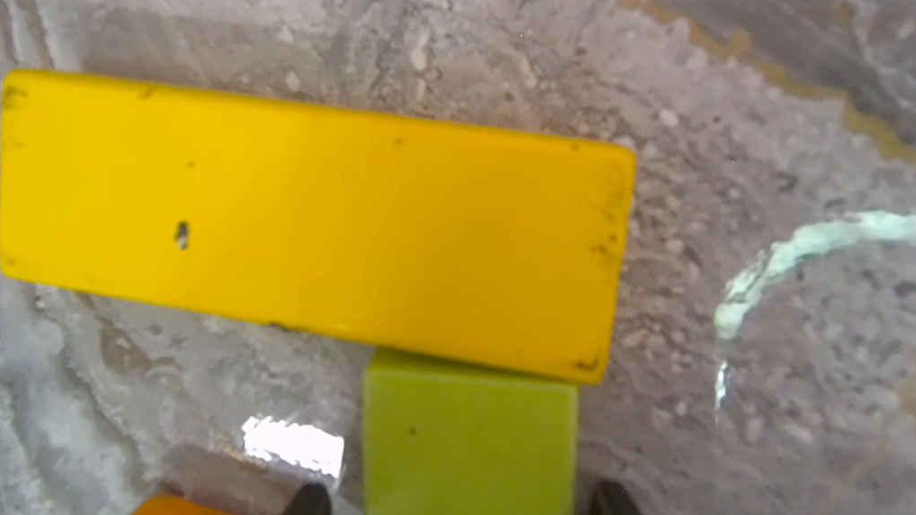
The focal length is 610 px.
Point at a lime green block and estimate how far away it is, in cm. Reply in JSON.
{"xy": [467, 435], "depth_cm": 8.4}
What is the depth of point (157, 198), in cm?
8.6
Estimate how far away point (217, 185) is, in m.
0.085
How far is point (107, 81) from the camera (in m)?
0.087
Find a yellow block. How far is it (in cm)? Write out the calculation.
Position in the image: (419, 236)
Edge pixels: (0, 177), (619, 266)
Span in pixels = √((619 - 0)² + (266 - 177)²) = 625 px
Actual span ≈ 9.0 cm
Distance = focal length · actual span / span in pixels = 610 · 9.0 / 625 = 8.8 cm
